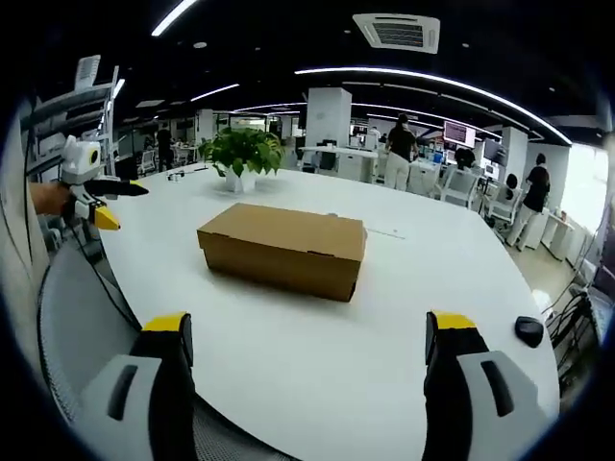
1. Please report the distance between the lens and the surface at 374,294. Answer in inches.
13.6 inches.
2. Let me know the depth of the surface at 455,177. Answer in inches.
About 78.6 inches.
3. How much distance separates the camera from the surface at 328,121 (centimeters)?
526.6 centimeters, roughly.
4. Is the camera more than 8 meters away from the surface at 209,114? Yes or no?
No.
